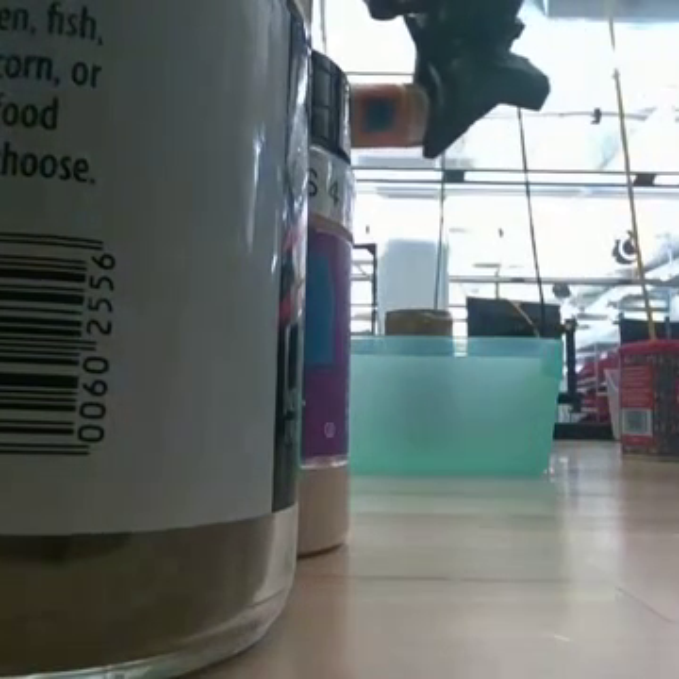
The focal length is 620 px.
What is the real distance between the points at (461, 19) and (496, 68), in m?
0.062
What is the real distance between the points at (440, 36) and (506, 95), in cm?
12.2
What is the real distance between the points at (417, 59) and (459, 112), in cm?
6.5
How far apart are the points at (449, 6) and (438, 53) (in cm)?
7.7
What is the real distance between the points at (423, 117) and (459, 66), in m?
0.128
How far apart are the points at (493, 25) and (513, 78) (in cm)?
6.5
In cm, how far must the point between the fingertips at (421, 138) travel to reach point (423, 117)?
2.1
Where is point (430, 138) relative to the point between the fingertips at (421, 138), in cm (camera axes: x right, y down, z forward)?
0.3, 0.9, -2.8
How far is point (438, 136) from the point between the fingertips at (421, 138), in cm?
3.2
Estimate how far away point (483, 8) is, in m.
0.395
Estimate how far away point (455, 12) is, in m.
0.392
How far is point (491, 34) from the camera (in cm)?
40.8
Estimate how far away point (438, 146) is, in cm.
47.0
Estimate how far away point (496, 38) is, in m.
0.412
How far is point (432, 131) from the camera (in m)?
0.455
